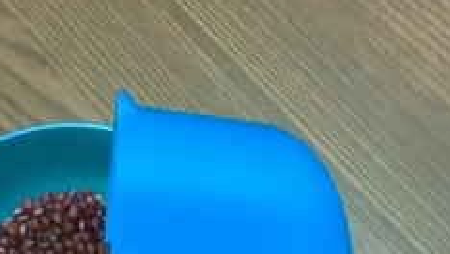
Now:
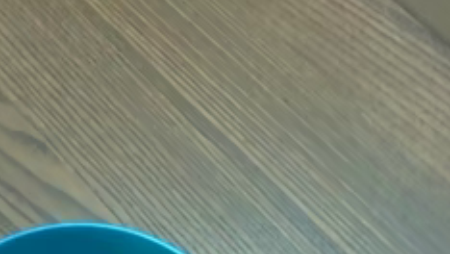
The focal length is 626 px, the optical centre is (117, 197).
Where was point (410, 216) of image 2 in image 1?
[409, 141]
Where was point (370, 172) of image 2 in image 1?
[372, 95]
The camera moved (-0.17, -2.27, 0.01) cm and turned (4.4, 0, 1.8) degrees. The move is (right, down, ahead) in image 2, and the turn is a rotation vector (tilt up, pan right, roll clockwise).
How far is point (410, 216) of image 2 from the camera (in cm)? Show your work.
Match in image 1: (409, 141)
Lens distortion: small
Corrected for the turn = (409, 141) rotated by (-4.4, 0, -1.8) degrees = (407, 180)
Disparity in y = 180 - 216 = -36 px
Pixels from centre = 180 - 197 = -17 px
Depth = (focal length × move down - pixels from centre × move ahead) / disparity = (626 × (-2.27) - (-17) × 0.01) / (-36) = (-1421.02 - (-0.17)) / (-36) = -1420.85 / (-36) = 39.5 cm
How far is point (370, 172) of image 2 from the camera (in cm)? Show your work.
Match in image 1: (372, 95)
Lens distortion: small
Corrected for the turn = (372, 95) rotated by (-4.4, 0, -1.8) degrees = (367, 136)
Disparity in y = 136 - 172 = -36 px
Pixels from centre = 136 - 197 = -61 px
Depth = (focal length × move down - pixels from centre × move ahead) / disparity = (626 × (-2.27) - (-61) × 0.01) / (-36) = (-1421.02 - (-0.61)) / (-36) = -1420.41 / (-36) = 39.5 cm
